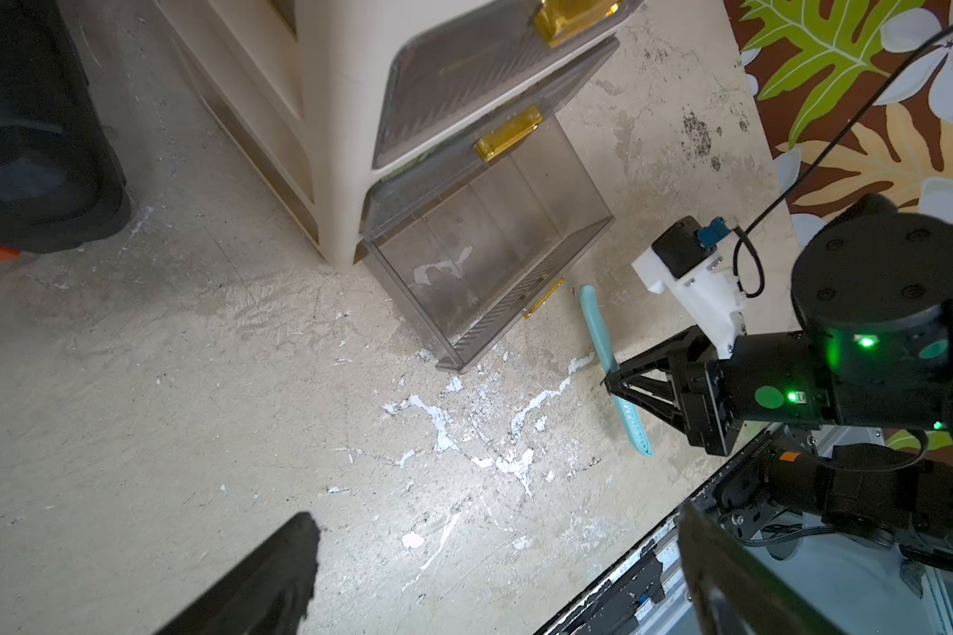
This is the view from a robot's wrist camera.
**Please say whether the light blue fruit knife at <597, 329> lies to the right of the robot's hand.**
yes

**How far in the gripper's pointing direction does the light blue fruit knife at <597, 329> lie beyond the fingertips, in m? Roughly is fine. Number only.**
0.24

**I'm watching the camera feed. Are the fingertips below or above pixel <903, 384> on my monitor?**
below

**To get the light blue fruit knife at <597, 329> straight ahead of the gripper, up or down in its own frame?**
down

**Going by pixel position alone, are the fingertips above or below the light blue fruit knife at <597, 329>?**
below

